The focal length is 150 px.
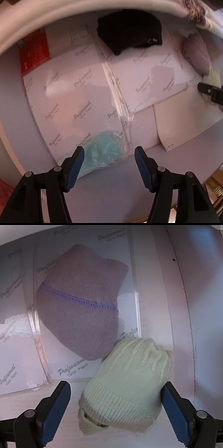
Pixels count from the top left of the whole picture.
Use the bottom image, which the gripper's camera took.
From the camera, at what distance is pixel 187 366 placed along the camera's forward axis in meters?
0.162

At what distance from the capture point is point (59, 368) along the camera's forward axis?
15.5 cm

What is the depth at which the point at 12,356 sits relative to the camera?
15.2 cm

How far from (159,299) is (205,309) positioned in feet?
0.168

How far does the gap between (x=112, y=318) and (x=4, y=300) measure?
0.135 meters

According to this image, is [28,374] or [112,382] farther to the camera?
[28,374]

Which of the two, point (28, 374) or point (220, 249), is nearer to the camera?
point (220, 249)

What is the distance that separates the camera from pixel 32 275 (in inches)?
5.92

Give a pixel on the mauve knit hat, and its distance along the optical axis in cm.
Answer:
(80, 308), 11.8 cm

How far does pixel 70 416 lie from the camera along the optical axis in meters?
0.157

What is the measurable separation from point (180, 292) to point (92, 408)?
14.7 centimetres

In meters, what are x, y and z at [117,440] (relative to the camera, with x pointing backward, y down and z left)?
(-0.158, 0.128, -0.006)

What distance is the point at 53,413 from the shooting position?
78 mm

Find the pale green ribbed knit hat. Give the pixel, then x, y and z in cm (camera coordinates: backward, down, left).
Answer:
[127, 391], at (-9.9, 3.7, -1.1)

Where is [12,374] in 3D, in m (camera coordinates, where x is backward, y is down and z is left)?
(-0.153, 0.044, 0.118)

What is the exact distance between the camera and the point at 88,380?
15.7 cm

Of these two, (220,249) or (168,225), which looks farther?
(168,225)

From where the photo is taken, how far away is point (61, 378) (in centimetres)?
15.6

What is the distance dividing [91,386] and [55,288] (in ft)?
0.267
